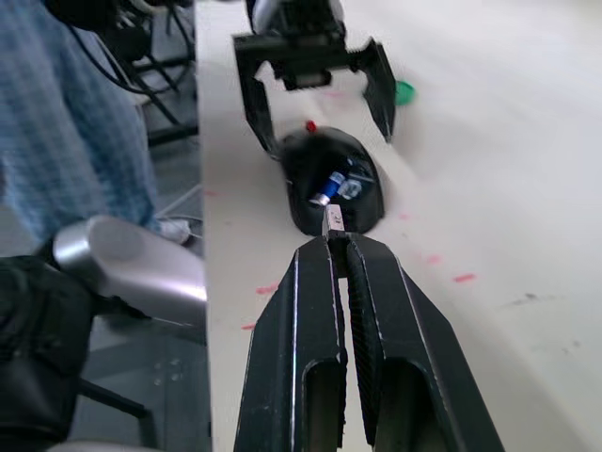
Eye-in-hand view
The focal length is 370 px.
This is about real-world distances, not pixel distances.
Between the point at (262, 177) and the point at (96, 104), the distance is 30.6 inches.
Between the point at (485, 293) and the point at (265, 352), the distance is 6.0 inches.
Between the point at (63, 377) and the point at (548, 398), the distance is 12.7 inches.
